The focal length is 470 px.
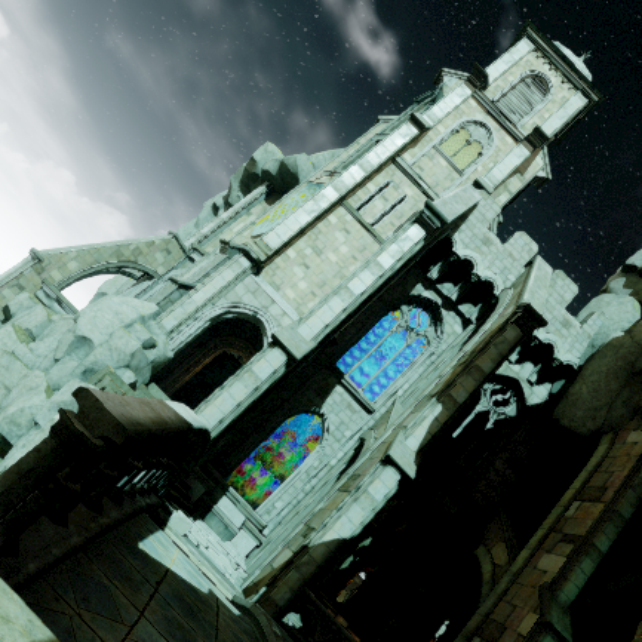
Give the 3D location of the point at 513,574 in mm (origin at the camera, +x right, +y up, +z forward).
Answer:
(5905, -7791, 13860)

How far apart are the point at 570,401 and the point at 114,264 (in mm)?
21294

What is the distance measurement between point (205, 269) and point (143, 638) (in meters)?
16.5

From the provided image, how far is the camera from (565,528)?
46.2 ft

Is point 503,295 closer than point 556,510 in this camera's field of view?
No

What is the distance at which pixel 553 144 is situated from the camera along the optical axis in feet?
102

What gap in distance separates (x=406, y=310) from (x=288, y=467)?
11.4 m

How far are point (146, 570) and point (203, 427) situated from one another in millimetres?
1739

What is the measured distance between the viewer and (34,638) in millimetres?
2131

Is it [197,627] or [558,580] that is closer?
[197,627]

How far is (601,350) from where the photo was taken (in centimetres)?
1902

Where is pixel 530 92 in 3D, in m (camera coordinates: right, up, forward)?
(10.96, 11.84, 27.13)

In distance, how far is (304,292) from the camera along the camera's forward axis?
19666mm

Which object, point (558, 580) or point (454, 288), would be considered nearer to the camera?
point (558, 580)

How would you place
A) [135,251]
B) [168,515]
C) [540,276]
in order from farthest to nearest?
[135,251] → [540,276] → [168,515]

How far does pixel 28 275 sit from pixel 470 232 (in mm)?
19488

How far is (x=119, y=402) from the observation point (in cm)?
288

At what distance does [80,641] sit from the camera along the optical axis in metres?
3.08

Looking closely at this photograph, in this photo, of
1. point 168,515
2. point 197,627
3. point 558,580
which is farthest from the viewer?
point 558,580

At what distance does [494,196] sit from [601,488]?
14706mm

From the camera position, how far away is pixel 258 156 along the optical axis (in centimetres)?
2971

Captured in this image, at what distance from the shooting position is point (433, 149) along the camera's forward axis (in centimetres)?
2346

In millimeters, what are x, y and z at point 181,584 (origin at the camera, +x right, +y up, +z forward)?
(-1779, -3351, 5605)
